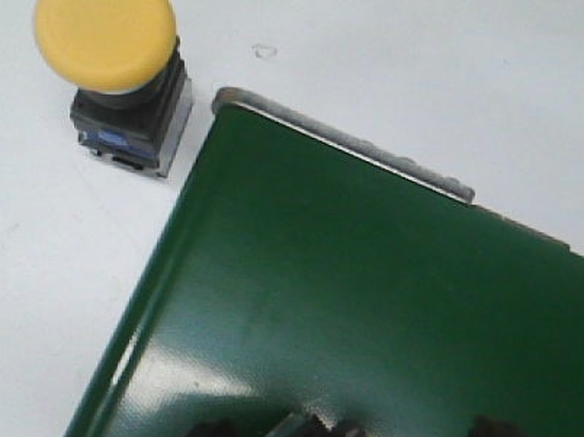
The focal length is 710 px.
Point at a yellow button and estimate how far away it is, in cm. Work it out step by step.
Pixel: (106, 39)
Edge pixels: (37, 40), (175, 40)
Apparent span = 175 − 37 = 138 px
Actual span ≈ 3.7 cm
Distance = focal length × actual span ÷ apparent span = 710 × 3.7 ÷ 138 = 19.0 cm
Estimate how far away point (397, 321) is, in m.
0.204
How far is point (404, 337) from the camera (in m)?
0.204
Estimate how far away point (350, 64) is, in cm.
28.7
